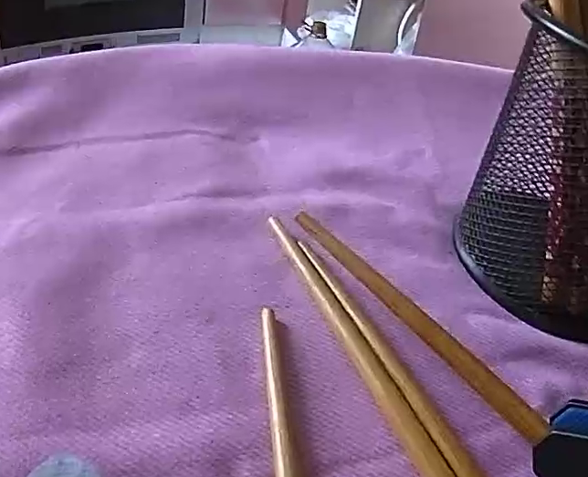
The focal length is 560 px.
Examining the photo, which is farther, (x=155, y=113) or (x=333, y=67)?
(x=333, y=67)

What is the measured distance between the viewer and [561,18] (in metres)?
0.168

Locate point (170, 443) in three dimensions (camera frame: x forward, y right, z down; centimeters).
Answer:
(12.6, -3.0, 4.9)

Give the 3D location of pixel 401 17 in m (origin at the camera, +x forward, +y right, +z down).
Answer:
(1.598, 0.315, -0.685)

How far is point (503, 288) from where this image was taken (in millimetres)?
183

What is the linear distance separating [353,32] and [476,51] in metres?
0.679

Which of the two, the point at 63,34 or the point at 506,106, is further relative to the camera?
the point at 63,34

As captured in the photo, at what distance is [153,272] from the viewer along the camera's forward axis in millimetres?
171

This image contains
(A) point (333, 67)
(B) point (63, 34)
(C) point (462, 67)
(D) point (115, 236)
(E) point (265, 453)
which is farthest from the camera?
(B) point (63, 34)

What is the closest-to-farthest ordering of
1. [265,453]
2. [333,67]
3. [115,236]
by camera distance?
[265,453] < [115,236] < [333,67]

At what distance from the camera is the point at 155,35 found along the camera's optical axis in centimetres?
217.1

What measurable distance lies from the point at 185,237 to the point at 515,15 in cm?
100.2

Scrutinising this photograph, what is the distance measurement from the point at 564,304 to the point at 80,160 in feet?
0.613

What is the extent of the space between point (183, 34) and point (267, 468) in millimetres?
2322

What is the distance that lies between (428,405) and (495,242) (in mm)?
69

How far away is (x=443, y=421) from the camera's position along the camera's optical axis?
0.457 feet

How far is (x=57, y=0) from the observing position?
6.338 ft

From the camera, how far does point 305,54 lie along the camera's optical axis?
297 millimetres

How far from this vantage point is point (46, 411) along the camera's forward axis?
12.7cm

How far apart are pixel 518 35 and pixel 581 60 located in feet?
3.162

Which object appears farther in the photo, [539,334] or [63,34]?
[63,34]

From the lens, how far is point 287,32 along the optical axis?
2.290 metres

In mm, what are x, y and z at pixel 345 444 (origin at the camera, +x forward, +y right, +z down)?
(134, 13, 51)
